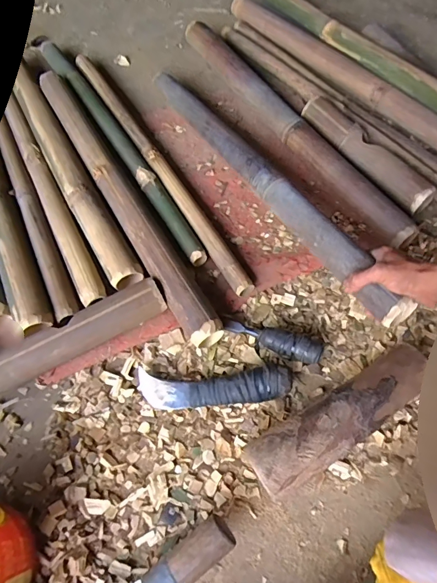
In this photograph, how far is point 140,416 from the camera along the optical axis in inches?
21.77

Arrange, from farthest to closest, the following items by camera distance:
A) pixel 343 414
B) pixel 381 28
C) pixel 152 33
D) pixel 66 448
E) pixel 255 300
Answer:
pixel 152 33 > pixel 381 28 > pixel 255 300 > pixel 66 448 > pixel 343 414

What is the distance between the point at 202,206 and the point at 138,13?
0.607 m

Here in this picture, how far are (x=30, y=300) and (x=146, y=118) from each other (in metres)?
0.446

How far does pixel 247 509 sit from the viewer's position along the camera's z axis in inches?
19.80

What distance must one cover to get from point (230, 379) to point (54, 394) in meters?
0.255

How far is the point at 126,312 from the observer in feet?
1.844

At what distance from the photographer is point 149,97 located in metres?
0.826

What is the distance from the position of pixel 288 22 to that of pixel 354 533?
3.084 ft

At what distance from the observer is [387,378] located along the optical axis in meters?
0.501

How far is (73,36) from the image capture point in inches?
36.18

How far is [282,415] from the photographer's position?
21.48 inches

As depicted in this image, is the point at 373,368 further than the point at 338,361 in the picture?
No

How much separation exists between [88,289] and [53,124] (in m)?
0.345

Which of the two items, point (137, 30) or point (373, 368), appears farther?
point (137, 30)

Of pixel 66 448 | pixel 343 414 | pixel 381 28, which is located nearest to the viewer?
pixel 343 414

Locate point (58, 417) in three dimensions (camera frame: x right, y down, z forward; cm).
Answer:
(-22.4, 17.6, 55.7)

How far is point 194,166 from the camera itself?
0.734 meters

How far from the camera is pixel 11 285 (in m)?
0.575

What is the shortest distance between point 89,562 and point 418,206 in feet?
2.221

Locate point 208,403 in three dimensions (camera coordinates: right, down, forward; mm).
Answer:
(-14, 151, 542)

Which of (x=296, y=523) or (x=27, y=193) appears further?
(x=27, y=193)

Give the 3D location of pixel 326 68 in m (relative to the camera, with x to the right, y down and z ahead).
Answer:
(0.215, -0.443, 0.795)
